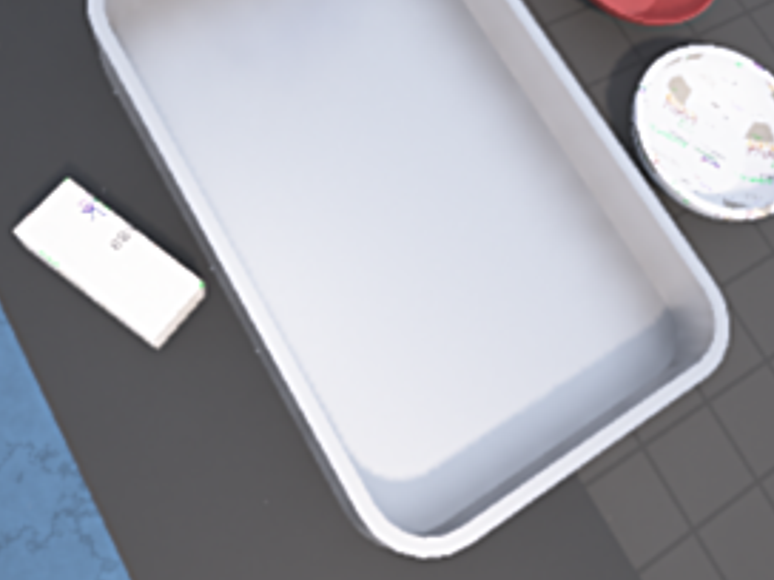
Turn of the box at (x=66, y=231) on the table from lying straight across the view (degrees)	36
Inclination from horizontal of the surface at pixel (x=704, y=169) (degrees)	0
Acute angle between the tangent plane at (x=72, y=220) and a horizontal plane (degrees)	0
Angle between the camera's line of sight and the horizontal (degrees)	72
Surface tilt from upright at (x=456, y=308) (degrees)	90
